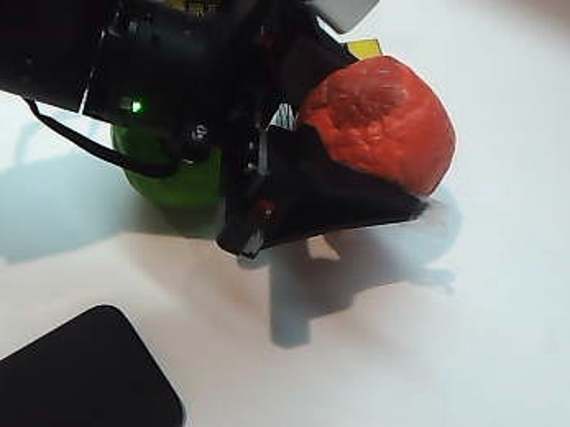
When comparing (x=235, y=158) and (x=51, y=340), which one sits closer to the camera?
(x=235, y=158)

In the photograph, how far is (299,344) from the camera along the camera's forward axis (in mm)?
383

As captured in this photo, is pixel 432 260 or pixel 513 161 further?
pixel 513 161

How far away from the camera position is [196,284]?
15.79 inches

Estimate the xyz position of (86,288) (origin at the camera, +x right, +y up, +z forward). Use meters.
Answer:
(-0.108, -0.041, 0.398)

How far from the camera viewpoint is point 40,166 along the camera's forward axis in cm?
44.6

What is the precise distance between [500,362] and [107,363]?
194 mm

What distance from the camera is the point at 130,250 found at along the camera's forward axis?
41.3 centimetres

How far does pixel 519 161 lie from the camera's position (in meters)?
0.454

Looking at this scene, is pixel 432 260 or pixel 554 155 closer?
pixel 432 260

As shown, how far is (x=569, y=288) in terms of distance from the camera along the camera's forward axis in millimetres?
405

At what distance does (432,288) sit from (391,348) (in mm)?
43

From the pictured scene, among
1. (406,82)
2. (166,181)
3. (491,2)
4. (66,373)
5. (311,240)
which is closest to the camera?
(406,82)

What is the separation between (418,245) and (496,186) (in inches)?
2.50

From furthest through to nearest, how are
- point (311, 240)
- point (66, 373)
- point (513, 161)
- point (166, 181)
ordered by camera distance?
point (513, 161) → point (311, 240) → point (166, 181) → point (66, 373)

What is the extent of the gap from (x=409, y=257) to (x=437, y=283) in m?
0.021

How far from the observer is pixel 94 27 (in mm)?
294

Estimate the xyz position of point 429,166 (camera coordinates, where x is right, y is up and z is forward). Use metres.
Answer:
(0.063, 0.021, 0.336)

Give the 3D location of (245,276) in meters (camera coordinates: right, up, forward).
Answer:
(-0.021, -0.034, 0.405)

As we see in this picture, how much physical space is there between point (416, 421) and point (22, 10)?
253 mm

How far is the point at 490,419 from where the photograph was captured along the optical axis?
1.194 feet

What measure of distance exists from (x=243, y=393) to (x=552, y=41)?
316mm

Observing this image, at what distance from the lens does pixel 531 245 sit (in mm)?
420
